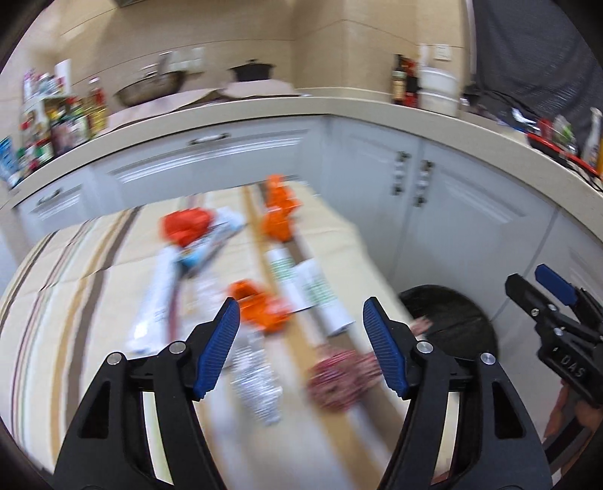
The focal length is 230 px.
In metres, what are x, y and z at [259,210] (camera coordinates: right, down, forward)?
(-0.072, -0.056, 0.381)

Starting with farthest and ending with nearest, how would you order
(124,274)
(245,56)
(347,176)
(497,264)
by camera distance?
1. (245,56)
2. (347,176)
3. (497,264)
4. (124,274)

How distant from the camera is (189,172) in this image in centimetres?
62.3

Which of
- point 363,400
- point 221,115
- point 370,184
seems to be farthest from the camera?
point 370,184

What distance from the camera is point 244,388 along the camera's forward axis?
14.1 cm

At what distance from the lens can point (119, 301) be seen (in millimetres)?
210

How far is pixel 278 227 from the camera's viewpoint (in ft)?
0.958

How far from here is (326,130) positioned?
2.487 ft

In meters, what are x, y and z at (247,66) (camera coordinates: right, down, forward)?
(-0.222, -0.709, 0.712)

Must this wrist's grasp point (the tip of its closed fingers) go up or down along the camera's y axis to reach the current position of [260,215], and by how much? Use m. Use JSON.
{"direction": "up", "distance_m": 0.081}

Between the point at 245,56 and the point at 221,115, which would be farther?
the point at 245,56

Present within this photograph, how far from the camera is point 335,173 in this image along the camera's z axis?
2.664 ft

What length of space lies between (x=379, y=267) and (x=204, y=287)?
25.89 inches

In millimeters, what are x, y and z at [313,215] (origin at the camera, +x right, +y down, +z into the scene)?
(17, -44, 365)

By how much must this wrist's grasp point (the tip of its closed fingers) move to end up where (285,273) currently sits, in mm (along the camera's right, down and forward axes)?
(-18, -2, 118)

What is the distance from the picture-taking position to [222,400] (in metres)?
0.141

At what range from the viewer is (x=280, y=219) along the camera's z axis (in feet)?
0.958

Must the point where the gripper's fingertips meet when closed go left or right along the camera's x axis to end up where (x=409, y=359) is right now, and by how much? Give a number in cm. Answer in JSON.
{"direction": "right", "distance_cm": 3.9}

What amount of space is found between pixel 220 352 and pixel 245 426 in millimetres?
94

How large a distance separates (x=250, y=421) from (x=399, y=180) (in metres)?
0.568

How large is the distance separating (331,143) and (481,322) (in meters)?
0.721

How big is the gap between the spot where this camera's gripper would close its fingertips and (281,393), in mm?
83

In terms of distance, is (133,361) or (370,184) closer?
(133,361)

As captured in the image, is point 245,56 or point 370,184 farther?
point 245,56

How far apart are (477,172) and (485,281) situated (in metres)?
0.233

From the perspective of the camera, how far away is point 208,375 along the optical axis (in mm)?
71

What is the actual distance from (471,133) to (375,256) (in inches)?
19.79
